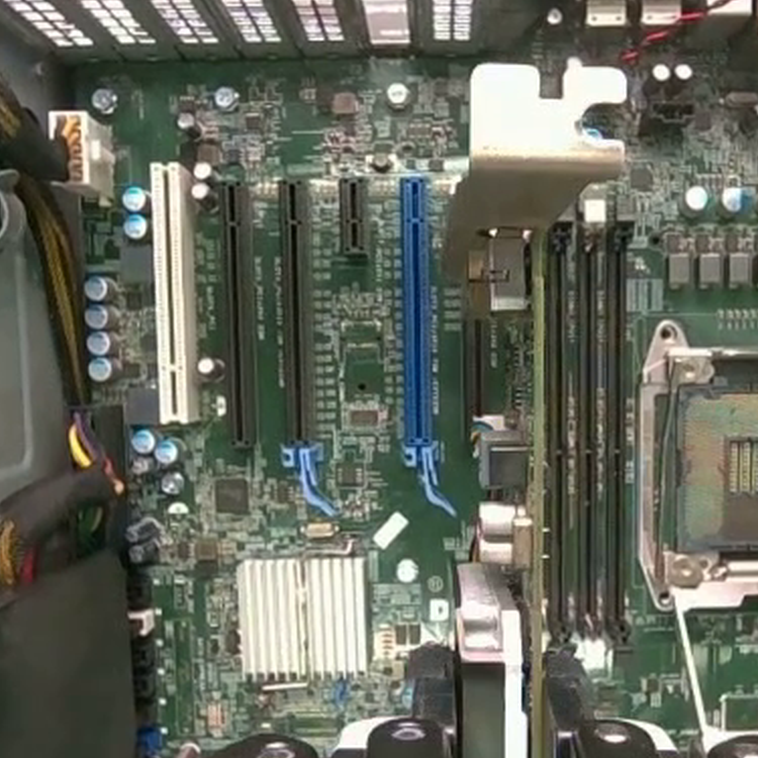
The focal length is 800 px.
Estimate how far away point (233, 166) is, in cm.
27.2
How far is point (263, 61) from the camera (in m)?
0.270
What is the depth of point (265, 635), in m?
0.280
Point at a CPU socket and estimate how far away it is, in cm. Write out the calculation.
Position in the image: (742, 429)
Edges: (745, 348), (745, 599)
Apparent size = 599 - 348 = 251 px
Physical size ≈ 8.7 cm
Distance from the camera = focal length · physical size / apparent size = 800 · 8.7 / 251 = 27.7 cm
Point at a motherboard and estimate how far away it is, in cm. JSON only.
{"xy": [342, 411], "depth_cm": 27.9}
